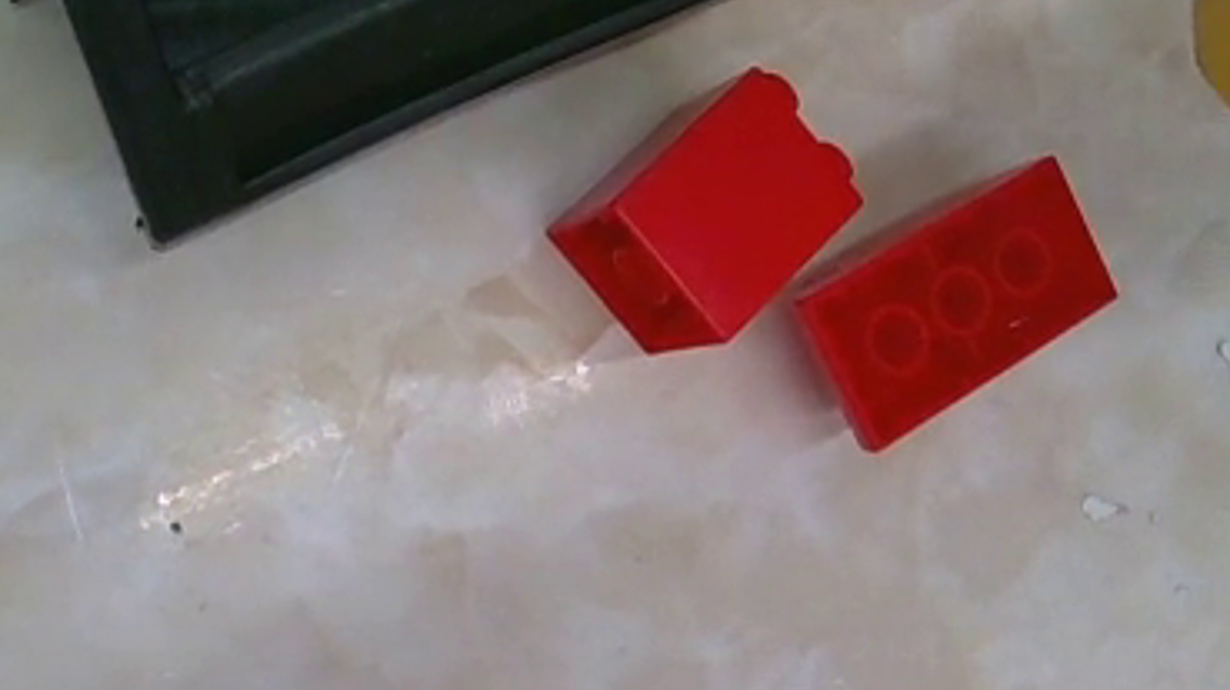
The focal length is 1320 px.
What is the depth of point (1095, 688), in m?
0.28
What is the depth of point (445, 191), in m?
0.24
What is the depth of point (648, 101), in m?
0.26
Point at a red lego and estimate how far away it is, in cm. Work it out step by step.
Location: (688, 241)
Edge pixels: (611, 310), (808, 130)
Apparent size = sqrt((808 - 611)^2 + (310 - 130)^2) = 267 px
Real size ≈ 4.7 cm
Distance = focal length * real size / apparent size = 1320 * 4.7 / 267 = 23.2 cm
